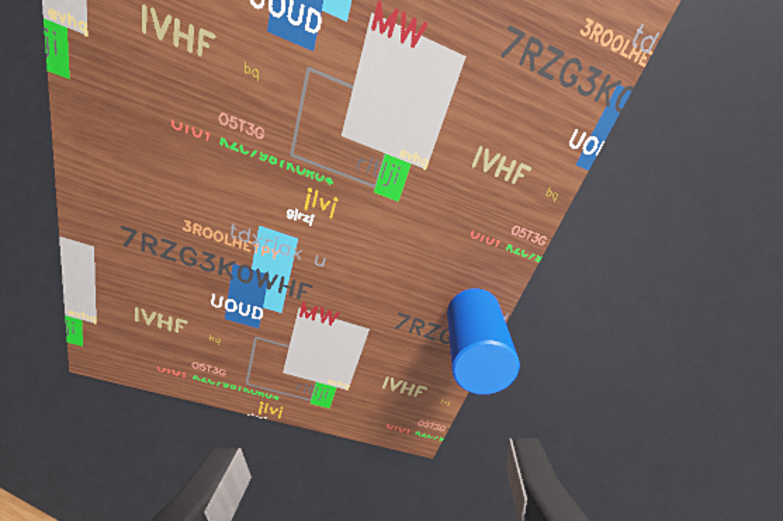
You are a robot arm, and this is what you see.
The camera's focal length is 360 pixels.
How do I get my jaws over to the cylinder? Need all three directions. [cm] Estimate: 4.3 cm right, 1.0 cm up and 5.4 cm forward.
What does the arm have to do, in the gripper's frame, to bring its fingertips to the spot at x=563, y=59 in cm? Move 8.5 cm right, 13.1 cm up and 11.4 cm forward.
Is the arm lined up on the spot at x=501, y=240, give or take 4.7 cm? Answer yes or no. no
